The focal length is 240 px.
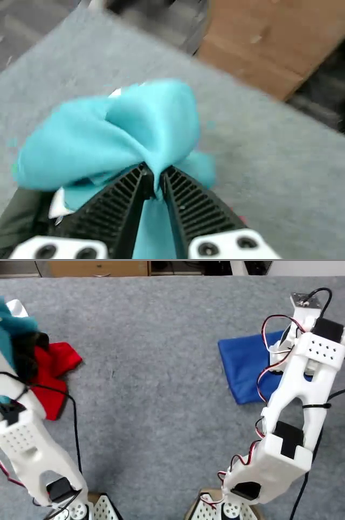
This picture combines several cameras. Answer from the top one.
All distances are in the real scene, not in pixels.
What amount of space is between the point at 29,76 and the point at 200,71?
1.046 ft

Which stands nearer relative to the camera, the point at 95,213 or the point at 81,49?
the point at 95,213

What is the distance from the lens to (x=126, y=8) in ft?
4.779

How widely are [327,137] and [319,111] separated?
0.895 metres

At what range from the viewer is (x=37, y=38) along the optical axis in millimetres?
1339

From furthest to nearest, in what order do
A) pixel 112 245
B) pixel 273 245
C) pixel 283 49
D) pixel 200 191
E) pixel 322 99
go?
pixel 322 99 → pixel 283 49 → pixel 273 245 → pixel 200 191 → pixel 112 245

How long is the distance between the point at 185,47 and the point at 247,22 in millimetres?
505

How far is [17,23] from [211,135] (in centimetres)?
150.8

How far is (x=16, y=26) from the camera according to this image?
1393mm

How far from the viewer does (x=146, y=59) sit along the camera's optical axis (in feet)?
1.527

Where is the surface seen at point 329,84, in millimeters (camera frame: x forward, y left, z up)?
(1212, -803, 212)

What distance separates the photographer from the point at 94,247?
0.233 ft

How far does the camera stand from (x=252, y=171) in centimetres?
35.8

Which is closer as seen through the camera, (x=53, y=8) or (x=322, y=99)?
(x=322, y=99)

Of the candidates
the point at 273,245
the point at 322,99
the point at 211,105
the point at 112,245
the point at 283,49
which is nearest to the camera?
the point at 112,245

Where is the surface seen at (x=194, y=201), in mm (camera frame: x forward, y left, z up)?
(94, -11, -28)

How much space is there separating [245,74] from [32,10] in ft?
4.246

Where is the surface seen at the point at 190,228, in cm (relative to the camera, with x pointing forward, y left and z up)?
(8.2, -0.8, -3.4)

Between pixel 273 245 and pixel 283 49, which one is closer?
pixel 273 245

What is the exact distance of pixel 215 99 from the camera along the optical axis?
1.371ft

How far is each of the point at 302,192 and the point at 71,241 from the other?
34.9 cm

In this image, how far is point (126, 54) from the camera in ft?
1.553

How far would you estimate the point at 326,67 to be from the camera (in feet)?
4.137
